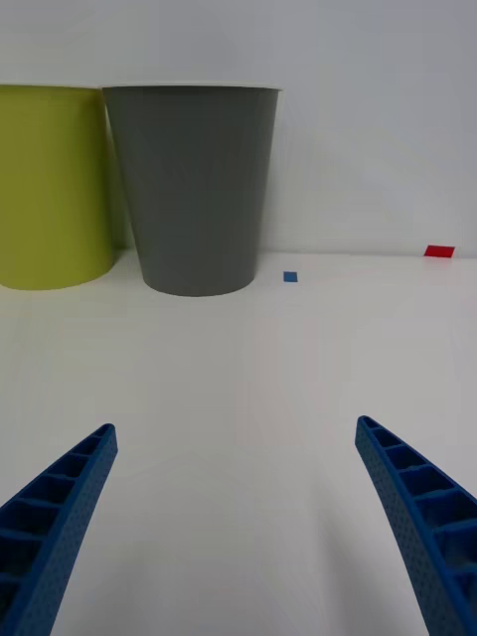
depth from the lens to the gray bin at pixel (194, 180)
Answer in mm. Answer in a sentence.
In camera coordinates, the gray bin at pixel (194, 180) has a depth of 408 mm.
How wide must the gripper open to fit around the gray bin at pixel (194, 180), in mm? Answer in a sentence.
The breadth of the gray bin at pixel (194, 180) is about 163 mm.
